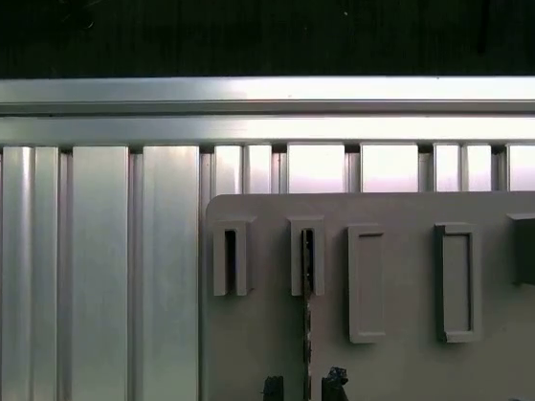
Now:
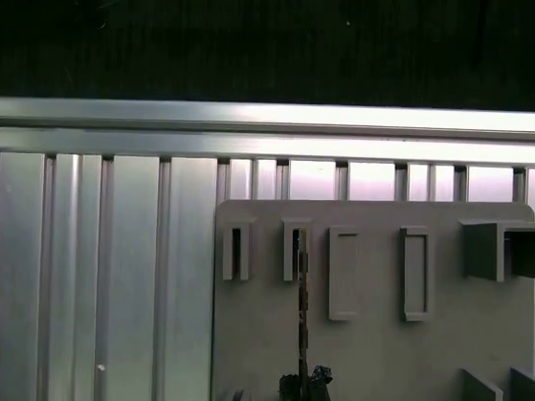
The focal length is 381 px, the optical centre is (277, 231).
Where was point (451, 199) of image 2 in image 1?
[489, 188]
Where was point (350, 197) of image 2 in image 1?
[364, 188]
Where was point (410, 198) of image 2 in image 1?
[438, 187]
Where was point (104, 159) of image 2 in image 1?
[62, 151]
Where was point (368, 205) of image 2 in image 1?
[390, 197]
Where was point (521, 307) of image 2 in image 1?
out of view
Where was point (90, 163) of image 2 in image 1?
[44, 156]
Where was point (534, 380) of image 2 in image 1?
out of view
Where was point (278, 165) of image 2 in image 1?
[274, 151]
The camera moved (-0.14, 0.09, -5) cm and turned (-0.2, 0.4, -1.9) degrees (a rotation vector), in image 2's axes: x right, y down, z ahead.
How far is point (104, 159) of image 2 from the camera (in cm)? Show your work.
Match in image 1: (62, 151)
Lens distortion: small
Corrected for the turn = (62, 151) rotated by (0.2, -0.4, 1.9) degrees = (61, 142)
Parallax in x = 61 - 104 = -43 px
Pixels from centre = 61 - 277 = -216 px
Depth = (focal length * move right - pixels from centre * move ahead) / parallax = (381 * (-0.14) - (-216) * (-5)) / (-43) = (-53.34 - 1080) / (-43) = -1133.34 / (-43) = 26.4 cm
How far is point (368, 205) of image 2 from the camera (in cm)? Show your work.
Match in image 1: (390, 197)
Lens distortion: small
Corrected for the turn = (390, 197) rotated by (0.2, -0.4, 1.9) degrees = (388, 199)
Parallax in x = 388 - 368 = 20 px
Pixels from centre = 388 - 277 = 111 px
Depth = (focal length * move right - pixels from centre * move ahead) / parallax = (381 * (-0.14) - 111 * (-5)) / 20 = (-53.34 - (-555)) / 20 = 501.66 / 20 = 25.1 cm
